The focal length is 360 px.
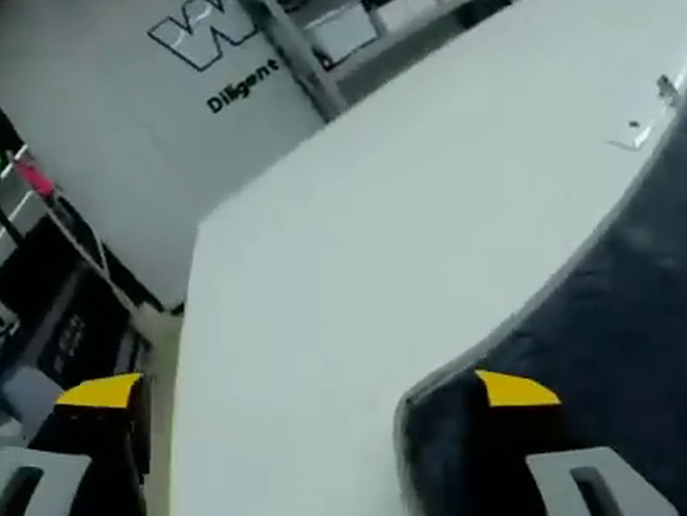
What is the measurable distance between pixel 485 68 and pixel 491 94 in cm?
5.2

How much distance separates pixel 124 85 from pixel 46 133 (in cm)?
55.9

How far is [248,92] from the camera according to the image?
1.756 m

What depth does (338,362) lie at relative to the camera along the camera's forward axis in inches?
5.61

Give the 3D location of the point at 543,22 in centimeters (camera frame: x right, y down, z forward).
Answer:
(24.4, -26.0, 30.6)

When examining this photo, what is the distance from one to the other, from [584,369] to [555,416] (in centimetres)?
2.9

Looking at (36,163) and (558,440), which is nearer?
(558,440)

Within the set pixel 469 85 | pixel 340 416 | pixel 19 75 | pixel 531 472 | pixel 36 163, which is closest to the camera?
pixel 531 472

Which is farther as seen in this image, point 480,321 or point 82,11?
point 82,11

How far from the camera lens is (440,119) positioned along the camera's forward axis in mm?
235

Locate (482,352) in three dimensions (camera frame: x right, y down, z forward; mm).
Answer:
(50, 34, 120)

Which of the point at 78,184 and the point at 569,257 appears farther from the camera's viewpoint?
the point at 78,184

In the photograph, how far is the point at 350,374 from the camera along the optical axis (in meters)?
0.137

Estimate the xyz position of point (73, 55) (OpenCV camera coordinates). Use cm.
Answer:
(-149.3, -111.3, 135.5)

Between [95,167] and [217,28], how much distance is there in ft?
3.612

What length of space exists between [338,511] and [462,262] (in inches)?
4.41

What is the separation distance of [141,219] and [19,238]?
2.494 ft

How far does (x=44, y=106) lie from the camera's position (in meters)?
1.375

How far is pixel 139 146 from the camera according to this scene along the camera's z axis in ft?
5.532

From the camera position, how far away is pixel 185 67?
1.736 meters

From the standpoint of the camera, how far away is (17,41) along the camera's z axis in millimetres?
1073

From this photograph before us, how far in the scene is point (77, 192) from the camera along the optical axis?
1.717m

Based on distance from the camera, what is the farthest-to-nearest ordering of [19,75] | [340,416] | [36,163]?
[36,163] → [19,75] → [340,416]
